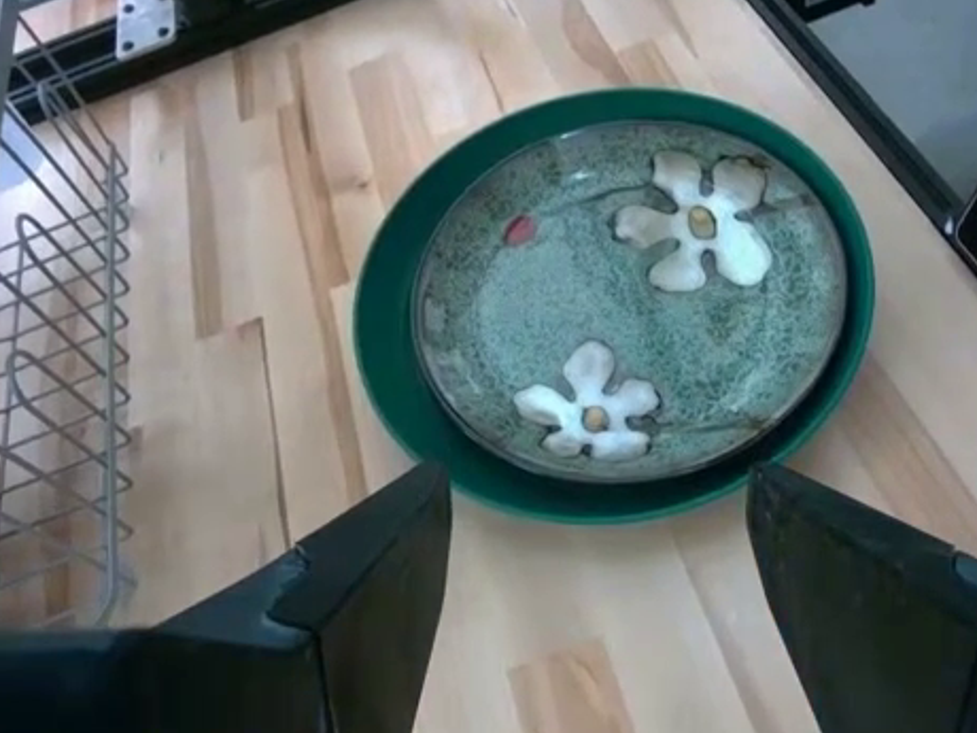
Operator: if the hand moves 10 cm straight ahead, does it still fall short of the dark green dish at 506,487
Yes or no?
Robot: yes
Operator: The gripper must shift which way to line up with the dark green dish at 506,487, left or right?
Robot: left
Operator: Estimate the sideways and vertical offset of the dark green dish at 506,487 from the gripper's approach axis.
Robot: 2.5 cm left / 9.5 cm down
